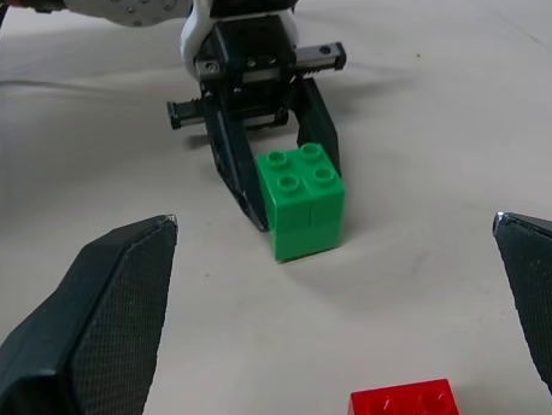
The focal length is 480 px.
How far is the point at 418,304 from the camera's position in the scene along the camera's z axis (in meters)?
0.20

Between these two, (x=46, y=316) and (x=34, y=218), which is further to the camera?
(x=34, y=218)

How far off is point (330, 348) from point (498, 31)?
270 mm

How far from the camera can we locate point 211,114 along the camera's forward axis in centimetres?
23.5

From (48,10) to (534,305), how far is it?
0.28 m

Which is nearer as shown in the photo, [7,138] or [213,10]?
[213,10]

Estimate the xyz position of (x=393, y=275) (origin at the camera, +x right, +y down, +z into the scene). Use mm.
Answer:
(52, 30, 211)

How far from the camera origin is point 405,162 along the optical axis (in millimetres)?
251

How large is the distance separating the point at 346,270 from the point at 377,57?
0.17 metres

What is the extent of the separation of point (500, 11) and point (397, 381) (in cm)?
30.5

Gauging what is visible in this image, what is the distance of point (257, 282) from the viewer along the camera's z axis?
0.21 meters

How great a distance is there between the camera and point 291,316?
0.662ft

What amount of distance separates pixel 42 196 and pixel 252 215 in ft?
0.39

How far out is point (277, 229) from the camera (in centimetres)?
19.5

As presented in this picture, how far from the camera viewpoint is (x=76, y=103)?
0.30m

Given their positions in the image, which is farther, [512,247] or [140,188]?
[140,188]

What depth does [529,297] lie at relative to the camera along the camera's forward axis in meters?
0.09

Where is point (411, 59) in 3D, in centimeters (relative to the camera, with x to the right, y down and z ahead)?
(9.1, -9.9, 31.2)

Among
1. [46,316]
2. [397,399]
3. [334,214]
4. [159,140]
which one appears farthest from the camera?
[159,140]

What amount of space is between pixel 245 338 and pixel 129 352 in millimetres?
126

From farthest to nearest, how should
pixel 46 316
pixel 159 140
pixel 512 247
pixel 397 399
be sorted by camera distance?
pixel 159 140 > pixel 397 399 > pixel 512 247 > pixel 46 316

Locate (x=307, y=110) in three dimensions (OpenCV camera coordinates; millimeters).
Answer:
(17, -50, 244)

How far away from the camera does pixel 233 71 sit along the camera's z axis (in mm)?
224
